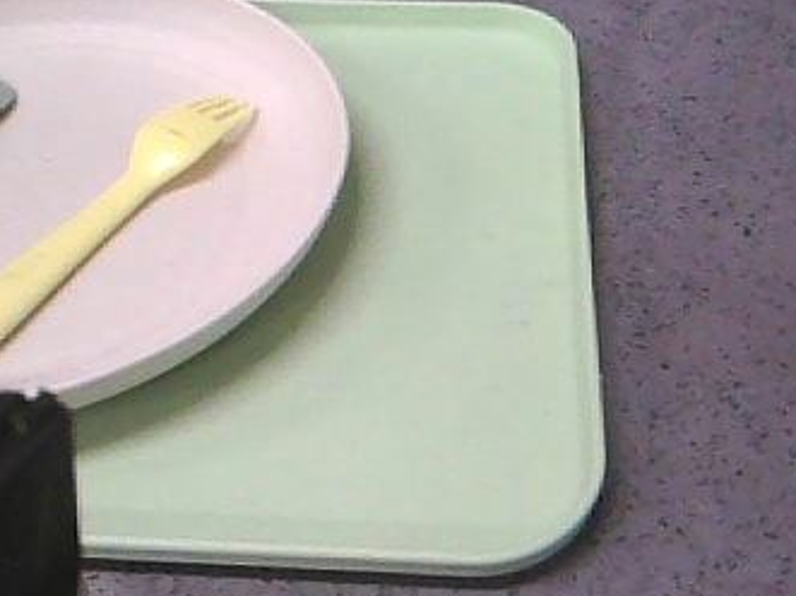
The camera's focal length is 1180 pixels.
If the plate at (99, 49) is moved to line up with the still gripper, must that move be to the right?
Yes.
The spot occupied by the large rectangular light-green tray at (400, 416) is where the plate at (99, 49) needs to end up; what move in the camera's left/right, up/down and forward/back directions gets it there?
Right by 12.1cm; down by 11.4cm; back by 13.7cm.
